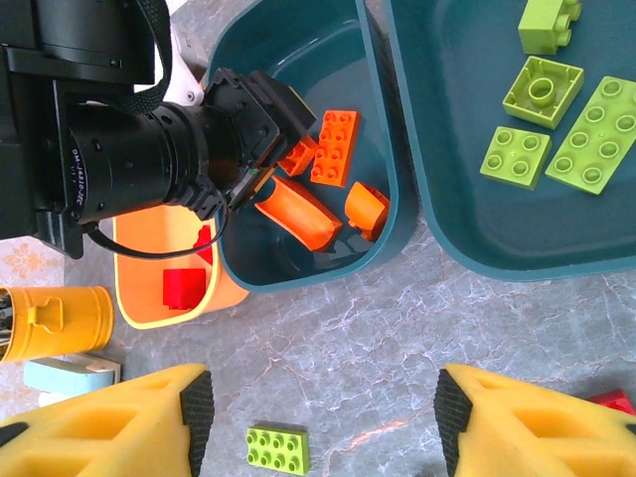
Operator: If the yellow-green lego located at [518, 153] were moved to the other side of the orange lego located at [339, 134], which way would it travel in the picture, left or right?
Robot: left
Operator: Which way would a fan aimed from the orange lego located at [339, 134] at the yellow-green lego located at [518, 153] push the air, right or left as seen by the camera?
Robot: right
